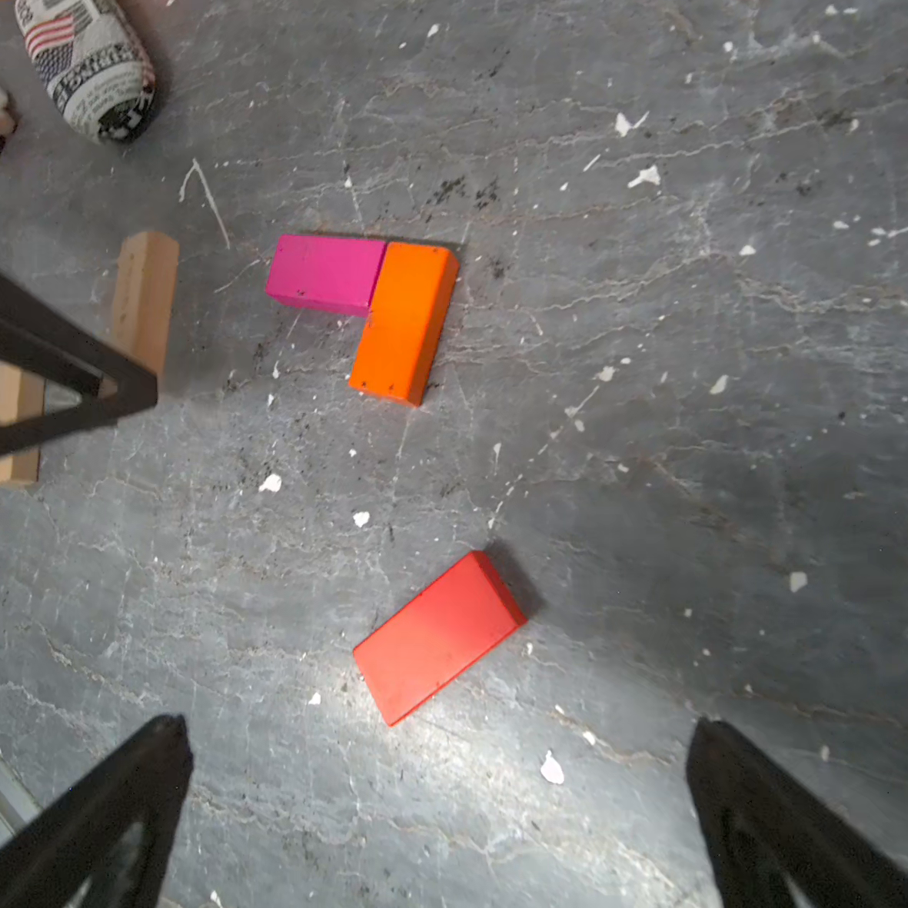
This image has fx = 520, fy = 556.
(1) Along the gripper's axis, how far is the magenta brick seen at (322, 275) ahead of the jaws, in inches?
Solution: 7 in
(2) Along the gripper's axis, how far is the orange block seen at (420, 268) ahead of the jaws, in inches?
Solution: 6 in
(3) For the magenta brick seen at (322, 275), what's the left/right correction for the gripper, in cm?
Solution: left 6 cm
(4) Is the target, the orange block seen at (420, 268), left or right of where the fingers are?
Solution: left
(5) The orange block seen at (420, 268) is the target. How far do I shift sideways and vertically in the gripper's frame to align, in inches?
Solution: left 1 in, then up 2 in
